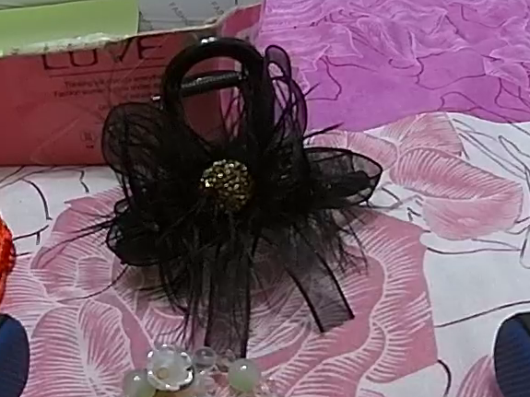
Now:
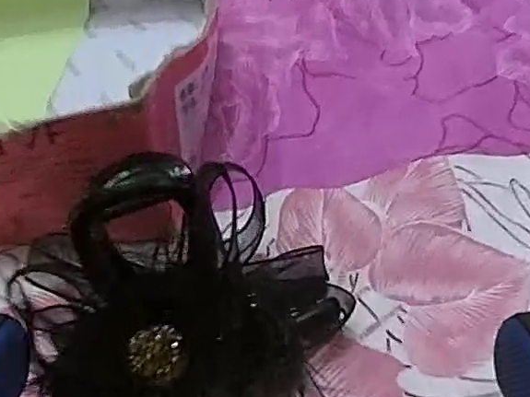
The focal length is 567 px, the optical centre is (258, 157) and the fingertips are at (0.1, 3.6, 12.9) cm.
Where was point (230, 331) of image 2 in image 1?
[284, 180]
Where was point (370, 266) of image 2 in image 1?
[390, 169]
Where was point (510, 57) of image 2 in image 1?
[495, 67]
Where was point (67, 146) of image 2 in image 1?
[151, 62]
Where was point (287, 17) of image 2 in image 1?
[310, 37]
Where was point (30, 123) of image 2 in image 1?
[124, 39]
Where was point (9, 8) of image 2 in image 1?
[65, 21]
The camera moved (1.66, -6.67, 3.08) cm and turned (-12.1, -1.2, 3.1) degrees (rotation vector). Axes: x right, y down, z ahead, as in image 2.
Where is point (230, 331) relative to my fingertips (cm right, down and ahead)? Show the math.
In image 1: (284, 180)
Lens distortion: small
Without the rotation = (284, 180) rotated by (12.1, 1.2, -3.1) degrees = (294, 58)
Disparity in y = 58 − 331 = -273 px
Pixels from centre = 58 − 157 = -99 px
Depth = (focal length × move down − pixels from centre × move ahead) ÷ disparity = (567 × (-6.67) − (-99) × 3.08) ÷ (-273) = (-3781.89 − (-304.92)) ÷ (-273) = -3476.97 ÷ (-273) = 12.7 cm
Right of the camera = (x − centre x) × depth ÷ focal length = (230 − 258) × 12.7 ÷ 567 = -0.6 cm
Down from the camera = (y − centre y) × depth ÷ focal length = (331 − 157) × 12.7 ÷ 567 = 3.9 cm
Offset = (right, down, depth) − fingertips = (-0.6, 3.9, 12.7) − (0.1, 3.6, 12.9) = (-0.7, 0.3, -0.2) cm
Would the fingertips close on that exact spot? yes
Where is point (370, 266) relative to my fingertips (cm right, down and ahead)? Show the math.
In image 1: (390, 169)
Lens distortion: small
Without the rotation = (390, 169) rotated by (12.1, 1.2, -3.1) degrees = (402, 40)
Disparity in y = 40 − 266 = -226 px
Pixels from centre = 40 − 157 = -117 px
Depth = (focal length × move down − pixels from centre × move ahead) ÷ disparity = (567 × (-6.67) − (-117) × 3.08) ÷ (-226) = (-3781.89 − (-360.36)) ÷ (-226) = -3421.53 ÷ (-226) = 15.1 cm
Right of the camera ≈ 3.1 cm
Down from the camera ≈ 3.0 cm
Offset = (right, down, depth) − fingertips = (3.1, 3.0, 15.1) − (0.1, 3.6, 12.9) = (3.0, -0.6, 2.2) cm
Would the fingertips close on that exact spot? no
